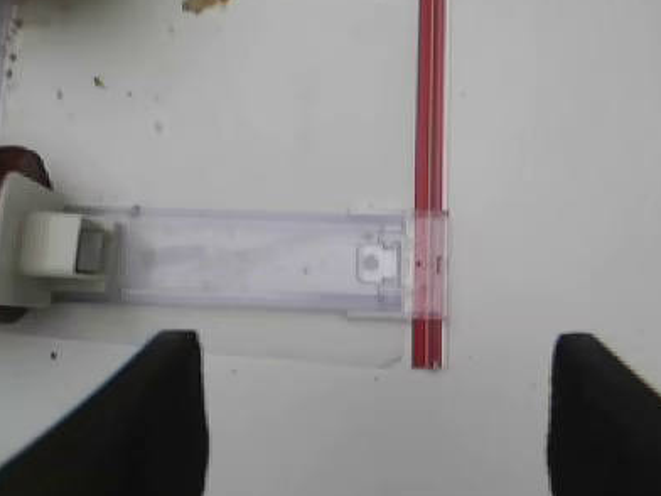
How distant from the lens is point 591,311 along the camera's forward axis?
11.16 inches

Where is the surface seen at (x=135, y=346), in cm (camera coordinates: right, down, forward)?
(-6.6, 3.3, 29.2)

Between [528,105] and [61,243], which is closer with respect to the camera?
[61,243]

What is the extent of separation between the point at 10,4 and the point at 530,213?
20.8cm

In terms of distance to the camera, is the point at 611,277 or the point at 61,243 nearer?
the point at 61,243

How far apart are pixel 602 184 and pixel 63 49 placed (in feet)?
0.668

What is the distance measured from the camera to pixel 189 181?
29.8 centimetres

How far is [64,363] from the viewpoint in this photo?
0.962ft

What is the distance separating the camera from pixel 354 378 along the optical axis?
0.286 m

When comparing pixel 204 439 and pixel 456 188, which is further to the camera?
pixel 456 188

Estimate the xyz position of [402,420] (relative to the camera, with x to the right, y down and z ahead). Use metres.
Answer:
(0.024, 0.058, 0.284)

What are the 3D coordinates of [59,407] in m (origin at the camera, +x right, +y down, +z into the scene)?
(-0.091, 0.053, 0.292)

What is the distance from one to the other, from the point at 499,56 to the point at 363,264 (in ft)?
0.302

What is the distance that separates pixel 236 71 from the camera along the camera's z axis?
30.2 cm

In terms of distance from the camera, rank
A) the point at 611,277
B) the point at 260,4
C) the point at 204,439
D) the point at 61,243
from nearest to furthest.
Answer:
the point at 204,439
the point at 61,243
the point at 611,277
the point at 260,4

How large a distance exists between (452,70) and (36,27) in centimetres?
15.6

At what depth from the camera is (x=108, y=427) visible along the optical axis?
0.094m

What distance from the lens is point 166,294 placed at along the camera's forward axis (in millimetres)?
293

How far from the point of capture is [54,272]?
25.2cm

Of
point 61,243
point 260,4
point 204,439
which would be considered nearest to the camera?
point 204,439

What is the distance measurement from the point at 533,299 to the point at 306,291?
0.079 meters

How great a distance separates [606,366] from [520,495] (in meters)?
0.188

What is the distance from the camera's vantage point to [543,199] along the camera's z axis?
28.9cm
